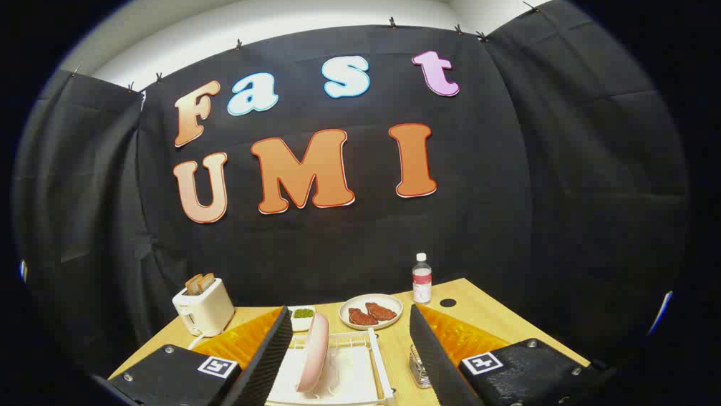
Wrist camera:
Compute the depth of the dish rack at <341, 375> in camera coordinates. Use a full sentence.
Measured from the camera, the dish rack at <341, 375> is 0.363 m away.
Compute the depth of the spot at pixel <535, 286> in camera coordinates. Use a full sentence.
Measured from the camera, the spot at pixel <535, 286> is 0.727 m away.
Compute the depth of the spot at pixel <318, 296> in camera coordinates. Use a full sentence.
Measured from the camera, the spot at pixel <318, 296> is 0.800 m away.
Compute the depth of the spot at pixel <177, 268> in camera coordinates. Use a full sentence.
Measured from the camera, the spot at pixel <177, 268> is 0.768 m away.
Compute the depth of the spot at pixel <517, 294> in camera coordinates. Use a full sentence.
Measured from the camera, the spot at pixel <517, 294> is 0.827 m away.
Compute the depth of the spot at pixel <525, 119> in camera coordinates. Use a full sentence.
Measured from the camera, the spot at pixel <525, 119> is 0.709 m away.
